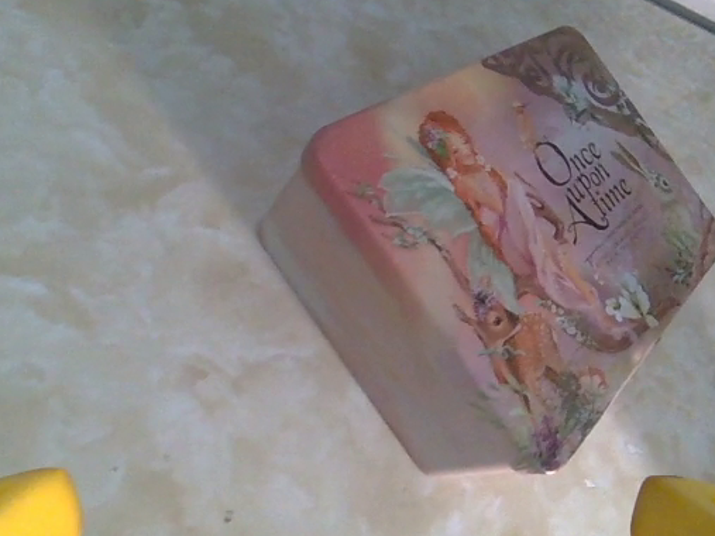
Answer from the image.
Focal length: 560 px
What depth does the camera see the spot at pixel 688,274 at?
The depth is 330 mm.

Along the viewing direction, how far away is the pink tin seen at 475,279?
Close to 247 mm.

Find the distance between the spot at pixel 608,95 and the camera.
Around 359 mm.

